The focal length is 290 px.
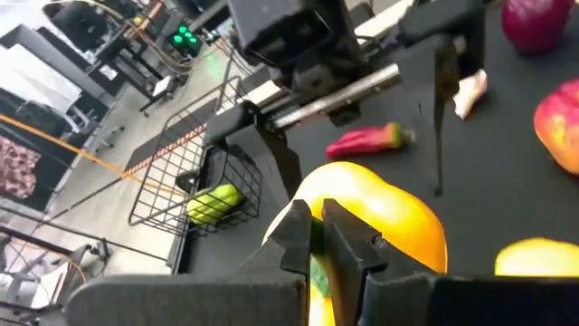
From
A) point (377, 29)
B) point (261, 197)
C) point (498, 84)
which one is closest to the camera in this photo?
point (498, 84)

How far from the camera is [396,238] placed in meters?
0.10

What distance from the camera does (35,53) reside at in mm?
4088

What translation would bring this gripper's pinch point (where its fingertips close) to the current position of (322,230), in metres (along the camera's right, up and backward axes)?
(0.000, -0.002, 0.013)

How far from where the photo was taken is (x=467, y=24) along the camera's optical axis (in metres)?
0.15

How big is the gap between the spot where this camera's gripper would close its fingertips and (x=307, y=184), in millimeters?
18

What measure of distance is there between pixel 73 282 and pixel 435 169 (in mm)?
3186

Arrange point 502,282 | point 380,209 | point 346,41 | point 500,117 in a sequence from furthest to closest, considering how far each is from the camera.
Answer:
point 500,117
point 346,41
point 380,209
point 502,282

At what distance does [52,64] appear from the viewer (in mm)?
4227

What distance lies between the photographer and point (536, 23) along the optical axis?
13.78 inches

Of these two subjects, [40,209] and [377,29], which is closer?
[377,29]

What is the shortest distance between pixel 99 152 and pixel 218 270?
5.16m

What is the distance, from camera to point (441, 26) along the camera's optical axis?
148mm

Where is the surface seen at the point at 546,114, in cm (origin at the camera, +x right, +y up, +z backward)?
(23.0, 4.6, -26.2)

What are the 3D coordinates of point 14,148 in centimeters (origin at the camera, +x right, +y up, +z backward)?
(-391.1, 23.8, -408.9)

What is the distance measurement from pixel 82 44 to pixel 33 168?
207.6 cm

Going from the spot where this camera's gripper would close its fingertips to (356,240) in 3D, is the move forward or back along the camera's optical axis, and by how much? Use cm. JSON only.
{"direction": "back", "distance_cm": 3.8}

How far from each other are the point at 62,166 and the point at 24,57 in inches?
63.15

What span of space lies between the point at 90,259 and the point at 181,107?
77.43 inches

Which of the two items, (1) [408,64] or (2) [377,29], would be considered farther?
(2) [377,29]

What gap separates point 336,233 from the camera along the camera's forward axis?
7.9 cm

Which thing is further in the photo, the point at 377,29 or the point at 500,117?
the point at 377,29

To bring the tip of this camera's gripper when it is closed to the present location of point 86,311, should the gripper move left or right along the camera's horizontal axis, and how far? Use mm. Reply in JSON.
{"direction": "left", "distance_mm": 36}

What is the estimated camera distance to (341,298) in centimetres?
7.9

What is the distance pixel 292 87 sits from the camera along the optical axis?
0.649 ft

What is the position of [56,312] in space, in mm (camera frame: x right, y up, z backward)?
(-1900, -1187, -2346)

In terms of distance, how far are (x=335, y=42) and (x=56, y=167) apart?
568.1 cm
